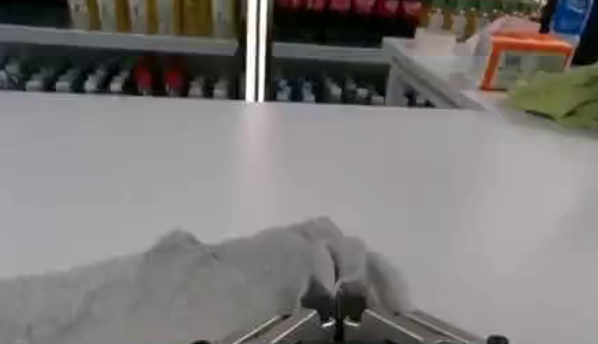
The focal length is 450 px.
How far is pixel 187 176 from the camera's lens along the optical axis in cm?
40.4

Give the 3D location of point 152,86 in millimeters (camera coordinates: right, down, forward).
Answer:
(-415, -239, 1327)

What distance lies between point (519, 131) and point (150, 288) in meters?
0.53

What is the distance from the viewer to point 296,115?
1.893 feet

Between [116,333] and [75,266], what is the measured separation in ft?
0.23

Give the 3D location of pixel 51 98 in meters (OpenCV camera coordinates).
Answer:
(-0.290, -0.084, 0.550)

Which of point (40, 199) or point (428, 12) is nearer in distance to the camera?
point (40, 199)

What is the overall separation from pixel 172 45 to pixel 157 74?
146mm

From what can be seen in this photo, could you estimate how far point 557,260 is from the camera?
12.99 inches

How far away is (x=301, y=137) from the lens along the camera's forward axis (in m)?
0.51

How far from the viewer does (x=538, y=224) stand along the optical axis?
37.6 centimetres

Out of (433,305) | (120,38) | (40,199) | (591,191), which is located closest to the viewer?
(433,305)

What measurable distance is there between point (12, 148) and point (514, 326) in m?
0.44

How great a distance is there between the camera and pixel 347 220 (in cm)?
36.0

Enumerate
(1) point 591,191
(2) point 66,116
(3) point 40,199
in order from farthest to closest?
(2) point 66,116 > (1) point 591,191 > (3) point 40,199

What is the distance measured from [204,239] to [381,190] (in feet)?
0.56

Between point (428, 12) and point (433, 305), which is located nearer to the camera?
point (433, 305)

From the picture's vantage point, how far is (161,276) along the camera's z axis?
25.1 centimetres

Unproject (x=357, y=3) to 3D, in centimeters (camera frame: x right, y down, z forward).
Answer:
(16.5, -47.3, 130.4)

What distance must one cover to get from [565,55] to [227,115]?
598 millimetres

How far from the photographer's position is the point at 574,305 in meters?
0.28

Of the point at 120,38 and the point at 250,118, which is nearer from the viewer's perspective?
the point at 250,118

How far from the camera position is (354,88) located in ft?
4.71
